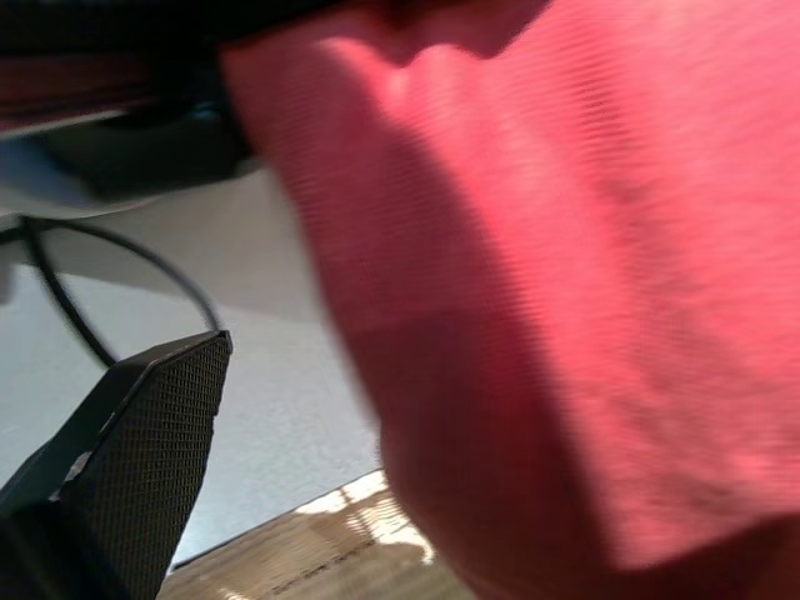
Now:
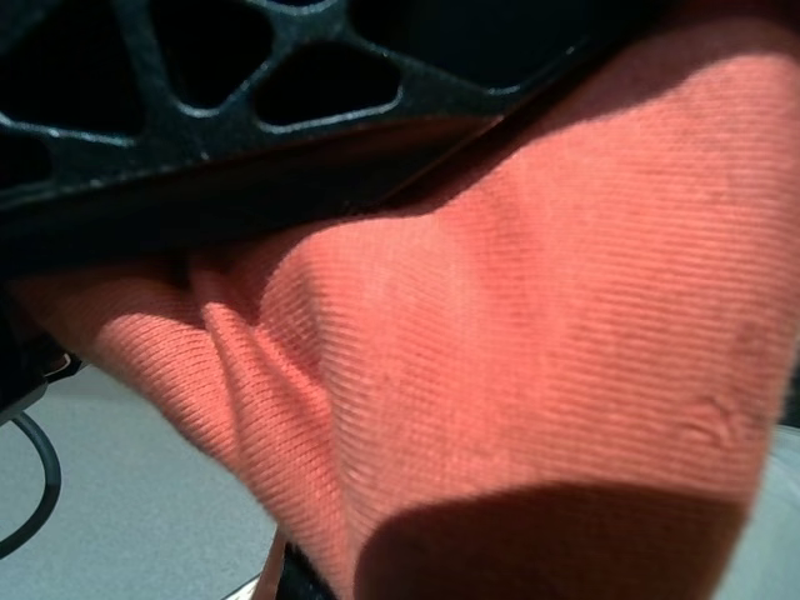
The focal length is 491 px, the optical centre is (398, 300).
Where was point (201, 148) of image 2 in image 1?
out of view
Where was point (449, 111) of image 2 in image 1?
out of view
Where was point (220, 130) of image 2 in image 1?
out of view
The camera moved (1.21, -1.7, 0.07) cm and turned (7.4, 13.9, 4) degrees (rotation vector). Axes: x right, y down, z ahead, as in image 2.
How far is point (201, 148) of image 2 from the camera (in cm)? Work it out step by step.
Same point in image 1: out of view, so can't triangulate
Depth by eye: about 6.9 cm
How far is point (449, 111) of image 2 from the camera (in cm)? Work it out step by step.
Same point in image 1: out of view, so can't triangulate
Depth by eye: about 7.0 cm
